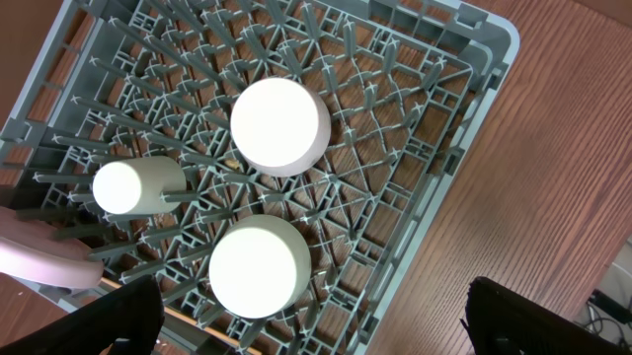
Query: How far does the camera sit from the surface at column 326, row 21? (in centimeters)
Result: 42.5 cm from the camera.
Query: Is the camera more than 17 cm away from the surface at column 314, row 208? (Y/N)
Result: Y.
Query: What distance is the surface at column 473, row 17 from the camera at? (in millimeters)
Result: 330 mm or so.
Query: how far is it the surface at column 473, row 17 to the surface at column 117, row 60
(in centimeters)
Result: ~46.8 cm
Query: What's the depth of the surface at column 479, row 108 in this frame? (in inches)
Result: Looks like 12.3 in.
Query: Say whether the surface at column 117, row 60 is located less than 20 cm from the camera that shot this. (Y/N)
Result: N.
